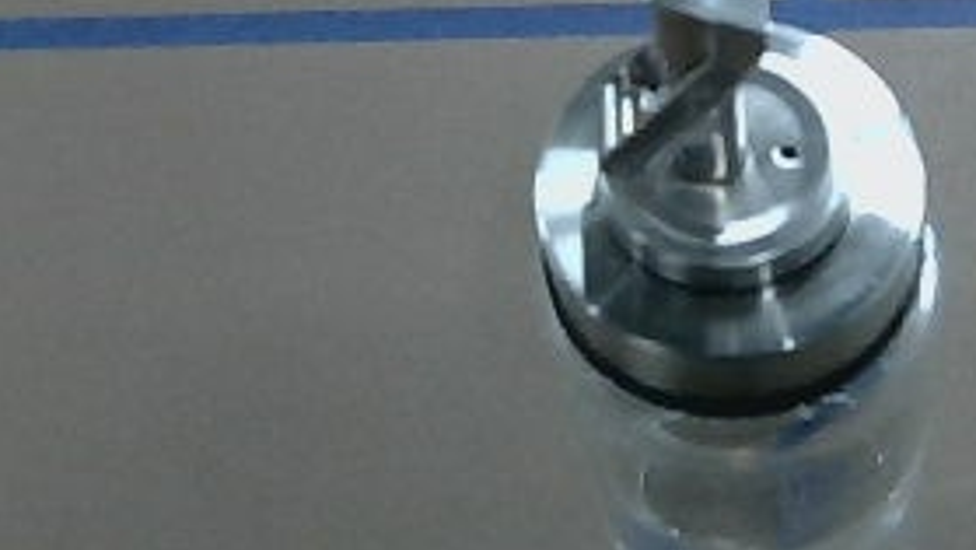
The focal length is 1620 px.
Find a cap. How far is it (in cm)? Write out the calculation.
Position in the image: (732, 190)
Opposite edges: (558, 123), (918, 269)
Size in the image = √((918 - 558)² + (269 - 123)²) = 388 px
Actual size ≈ 5.1 cm
Depth = focal length · actual size / size in the image = 1620 · 5.1 / 388 = 21.3 cm
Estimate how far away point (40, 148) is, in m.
0.407
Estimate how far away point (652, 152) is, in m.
0.198
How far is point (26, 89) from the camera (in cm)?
41.7
